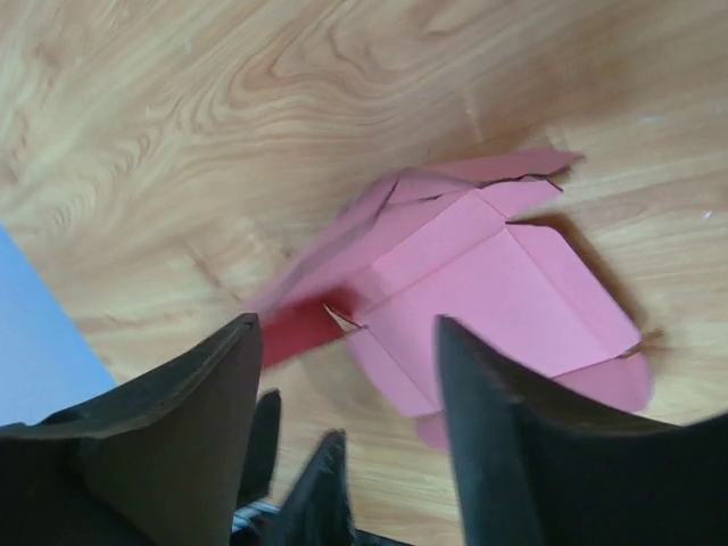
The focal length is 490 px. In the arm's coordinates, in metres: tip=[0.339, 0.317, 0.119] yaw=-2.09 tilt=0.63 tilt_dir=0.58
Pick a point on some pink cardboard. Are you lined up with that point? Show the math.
Pink cardboard: pixel (420, 256)
Going straight down, the gripper lands at: (463, 199)
Error right in the image ≈ -0.018 m
Error up in the image ≈ -0.037 m
Image right, in the arm's axes = (cos(yaw), sin(yaw)) = (cos(-2.09), sin(-2.09)) = (-0.496, -0.868)
Image up, in the arm's axes = (-sin(yaw), cos(yaw)) = (0.868, -0.496)
Move = error right · image right + error up · image up = -0.018 · (-0.496, -0.868) + (-0.037) · (0.868, -0.496) = (-0.023, 0.034) m
Target = tip + move = (0.339, 0.317) + (-0.023, 0.034) = (0.316, 0.351) m
Distance to move = √((-0.023)² + 0.034²) = 0.041 m
Lined up (within 0.02 m)? 0.041 ≥ 0.02, so no
